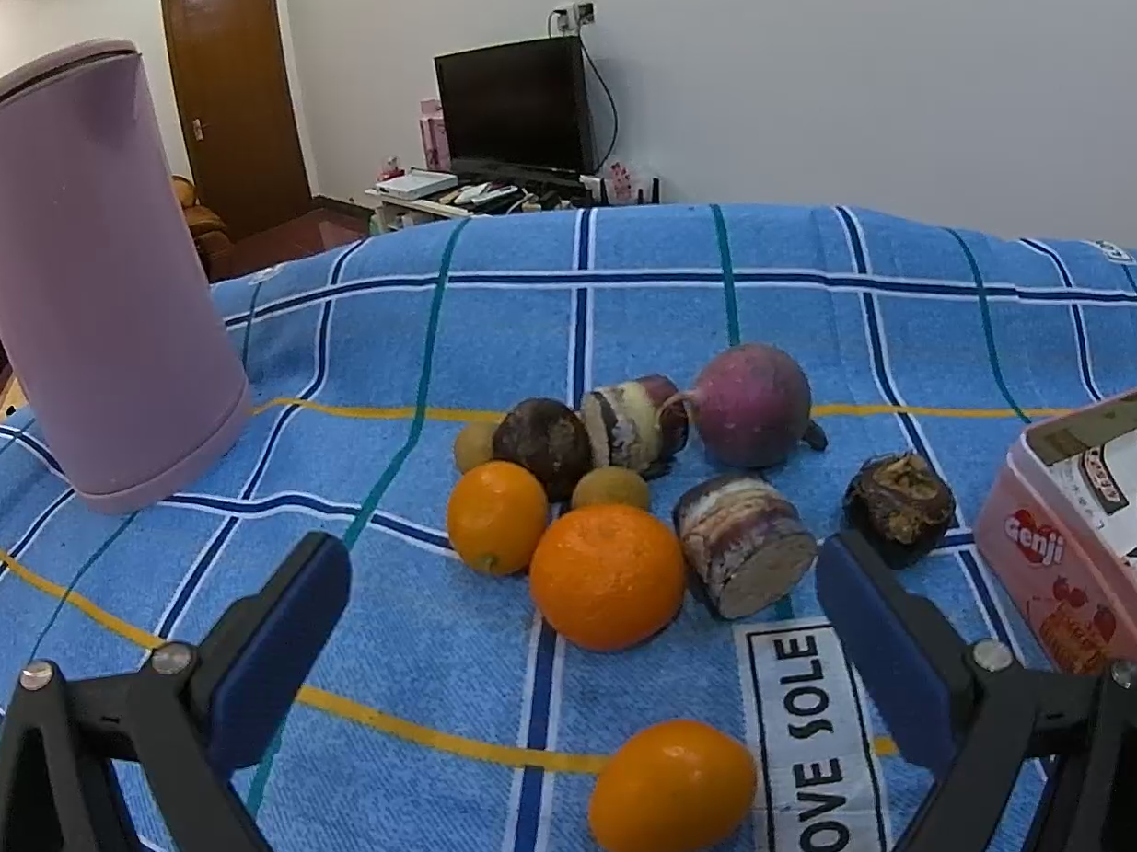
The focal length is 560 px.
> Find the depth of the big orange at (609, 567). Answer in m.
0.155 metres
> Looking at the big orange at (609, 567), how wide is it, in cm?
4.6 centimetres
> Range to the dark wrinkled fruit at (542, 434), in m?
0.216 metres
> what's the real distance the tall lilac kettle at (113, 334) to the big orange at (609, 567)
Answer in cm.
24.5 centimetres
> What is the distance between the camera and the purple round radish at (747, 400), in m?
0.205 metres
